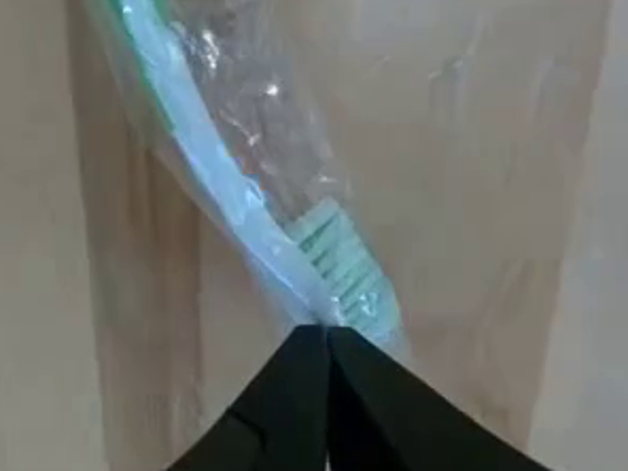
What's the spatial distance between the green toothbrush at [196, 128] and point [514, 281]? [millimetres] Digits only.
65

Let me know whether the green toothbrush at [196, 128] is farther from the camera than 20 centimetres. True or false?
false

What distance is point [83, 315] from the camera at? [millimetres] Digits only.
118

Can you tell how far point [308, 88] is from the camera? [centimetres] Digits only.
11.0

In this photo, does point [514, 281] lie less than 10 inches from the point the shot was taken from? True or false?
true

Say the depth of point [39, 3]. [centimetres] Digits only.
9.7

